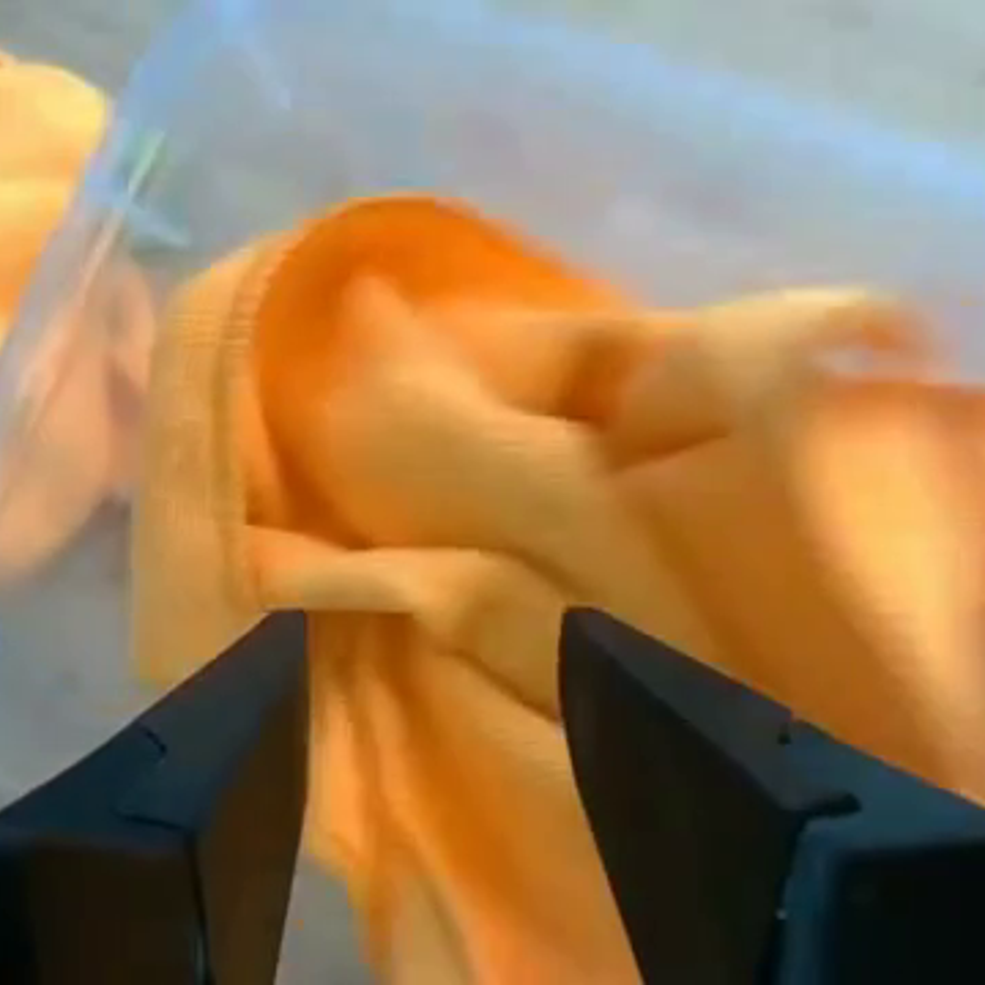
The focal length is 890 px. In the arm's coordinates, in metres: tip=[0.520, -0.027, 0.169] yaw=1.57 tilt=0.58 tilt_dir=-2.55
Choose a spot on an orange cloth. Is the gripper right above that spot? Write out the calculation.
Orange cloth: pixel (622, 493)
Going straight down, the gripper lands at: (517, 631)
Gap right in the image: about 0.018 m
Gap up in the image: about 0.021 m
Image right, in the arm's axes = (cos(yaw), sin(yaw)) = (cos(1.57), sin(1.57)) = (0.001, 1.000)
Image up, in the arm's axes = (-sin(yaw), cos(yaw)) = (-1.000, 0.001)
Move = gap right * image right + gap up * image up = 0.018 * (0.001, 1.000) + 0.021 * (-1.000, 0.001) = (-0.021, 0.018) m
New position = tip + move = (0.520, -0.027) + (-0.021, 0.018) = (0.499, -0.009) m
Distance to move = sqrt((-0.021)^2 + 0.018^2) = 0.028 m
Lined up (within 0.02 m)? 0.028 >= 0.02, so no
